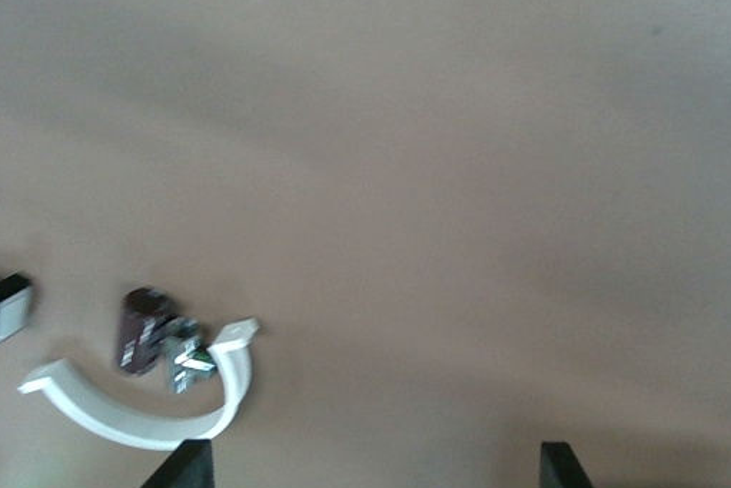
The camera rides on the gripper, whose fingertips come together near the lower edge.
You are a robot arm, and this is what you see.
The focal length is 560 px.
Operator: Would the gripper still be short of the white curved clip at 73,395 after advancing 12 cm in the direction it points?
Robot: yes
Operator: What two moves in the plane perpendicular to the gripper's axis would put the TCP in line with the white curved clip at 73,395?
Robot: 10.1 in to the left, 2.6 in down
